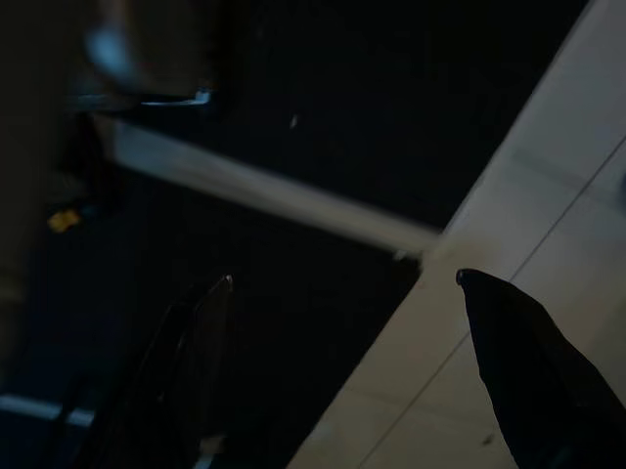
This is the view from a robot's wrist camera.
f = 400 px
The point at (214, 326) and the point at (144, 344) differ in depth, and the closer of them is the point at (144, 344).
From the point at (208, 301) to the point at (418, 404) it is 877 mm.
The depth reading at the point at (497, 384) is 86 mm.
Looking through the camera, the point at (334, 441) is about 874 mm away.
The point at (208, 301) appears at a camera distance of 91 mm.
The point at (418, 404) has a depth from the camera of 851 mm.
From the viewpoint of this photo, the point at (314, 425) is 800 mm away.
